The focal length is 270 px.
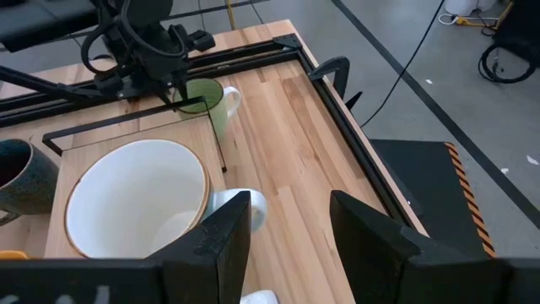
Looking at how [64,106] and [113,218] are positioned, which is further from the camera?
[64,106]

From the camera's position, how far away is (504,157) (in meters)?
1.520

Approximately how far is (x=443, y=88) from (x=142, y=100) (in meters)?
2.004

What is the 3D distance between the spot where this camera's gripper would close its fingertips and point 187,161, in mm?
110

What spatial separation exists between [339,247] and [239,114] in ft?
1.654

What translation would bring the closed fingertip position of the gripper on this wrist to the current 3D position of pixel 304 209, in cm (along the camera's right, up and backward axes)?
(5.1, -7.4, -34.0)

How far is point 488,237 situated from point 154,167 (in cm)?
158.2

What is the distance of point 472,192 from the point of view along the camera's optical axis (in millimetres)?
1402

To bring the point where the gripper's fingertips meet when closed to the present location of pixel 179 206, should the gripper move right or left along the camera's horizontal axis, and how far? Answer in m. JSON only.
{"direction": "left", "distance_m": 0.069}

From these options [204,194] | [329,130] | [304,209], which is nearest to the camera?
[204,194]

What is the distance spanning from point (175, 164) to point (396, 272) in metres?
0.166

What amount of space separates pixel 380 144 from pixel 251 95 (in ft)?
3.879

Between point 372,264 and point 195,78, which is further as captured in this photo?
point 195,78

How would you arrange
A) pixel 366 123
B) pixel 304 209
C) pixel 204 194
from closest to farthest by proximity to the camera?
pixel 204 194 → pixel 304 209 → pixel 366 123

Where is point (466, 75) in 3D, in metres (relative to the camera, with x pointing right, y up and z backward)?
(1.441, 0.559, -1.948)

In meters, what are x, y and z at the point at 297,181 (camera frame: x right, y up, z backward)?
(0.053, -0.051, -0.479)

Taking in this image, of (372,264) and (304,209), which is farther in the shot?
(304,209)

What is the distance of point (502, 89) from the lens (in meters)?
1.844

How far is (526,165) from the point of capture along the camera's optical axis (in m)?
1.485

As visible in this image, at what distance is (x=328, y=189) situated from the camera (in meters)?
0.468

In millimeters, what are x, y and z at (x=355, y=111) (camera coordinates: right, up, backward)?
(591, 273, -1811)

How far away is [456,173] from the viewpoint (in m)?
1.433

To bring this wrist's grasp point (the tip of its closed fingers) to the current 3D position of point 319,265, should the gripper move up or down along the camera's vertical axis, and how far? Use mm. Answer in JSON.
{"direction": "down", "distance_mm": 146}

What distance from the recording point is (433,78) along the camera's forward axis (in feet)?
6.404

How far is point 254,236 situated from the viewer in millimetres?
426

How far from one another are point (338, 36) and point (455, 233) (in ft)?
5.848

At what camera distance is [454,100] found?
1.810 metres
